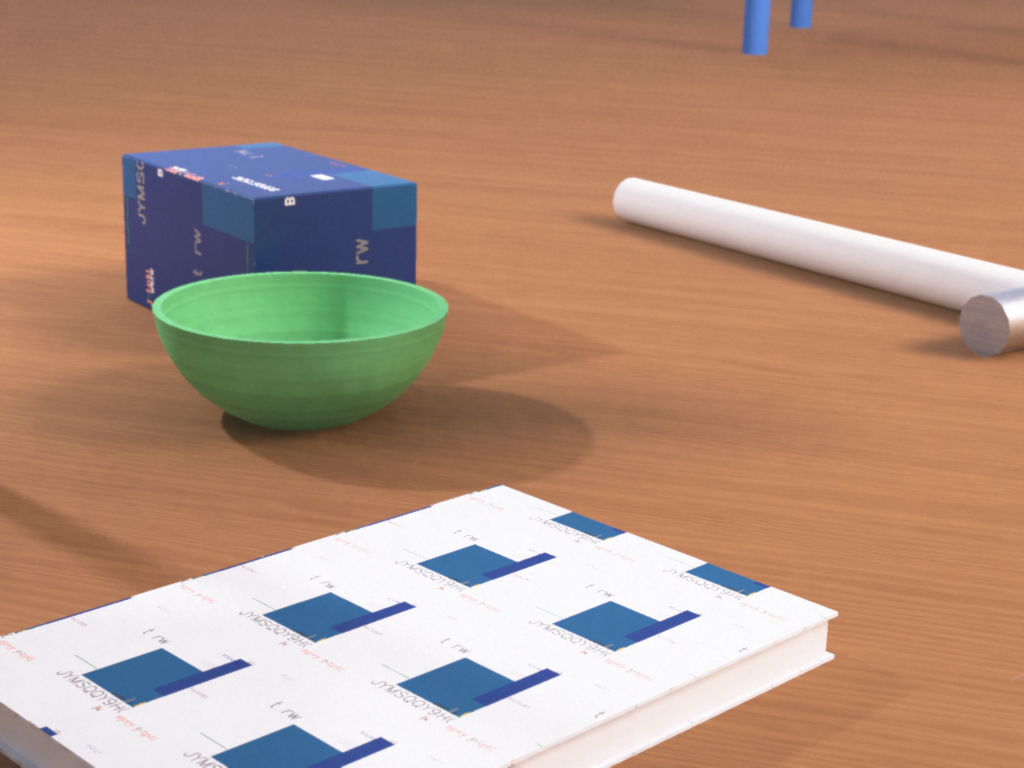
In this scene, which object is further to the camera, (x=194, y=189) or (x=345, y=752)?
(x=194, y=189)

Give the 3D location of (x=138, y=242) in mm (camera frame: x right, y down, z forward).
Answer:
(-167, -63, 783)

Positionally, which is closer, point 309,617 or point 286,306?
point 309,617

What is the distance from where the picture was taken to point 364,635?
43.1 cm

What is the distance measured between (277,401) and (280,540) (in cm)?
8.8

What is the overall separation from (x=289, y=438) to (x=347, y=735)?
0.246 meters

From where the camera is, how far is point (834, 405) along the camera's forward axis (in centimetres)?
67.4

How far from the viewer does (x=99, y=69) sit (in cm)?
164.5

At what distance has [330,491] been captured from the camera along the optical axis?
1.859ft

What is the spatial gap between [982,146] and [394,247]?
0.734m

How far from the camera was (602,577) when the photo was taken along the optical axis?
1.544ft

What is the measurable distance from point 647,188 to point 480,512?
1.634 feet

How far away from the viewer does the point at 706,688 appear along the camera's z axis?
421 millimetres

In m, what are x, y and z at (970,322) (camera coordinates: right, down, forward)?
(0.197, -0.026, 0.752)

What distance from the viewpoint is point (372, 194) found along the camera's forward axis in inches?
28.46

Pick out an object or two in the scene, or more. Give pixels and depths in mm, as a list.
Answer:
- box (260, 217): 694 mm

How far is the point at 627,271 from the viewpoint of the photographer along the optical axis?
0.887 metres

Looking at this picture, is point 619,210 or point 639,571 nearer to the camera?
point 639,571
